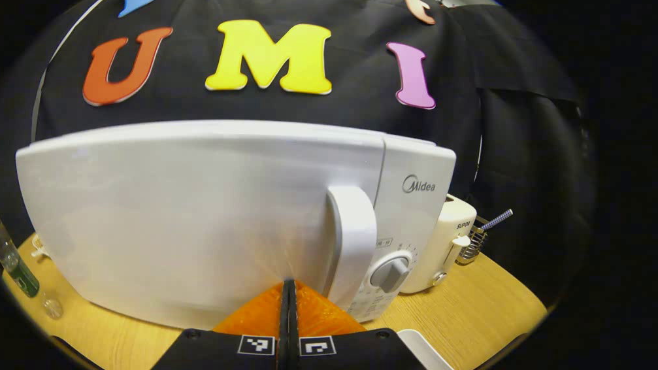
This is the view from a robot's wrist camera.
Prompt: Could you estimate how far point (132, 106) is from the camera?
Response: 0.341m

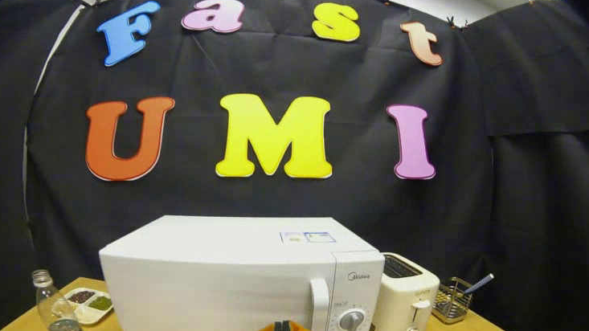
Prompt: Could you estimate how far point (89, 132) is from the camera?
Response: 0.652m

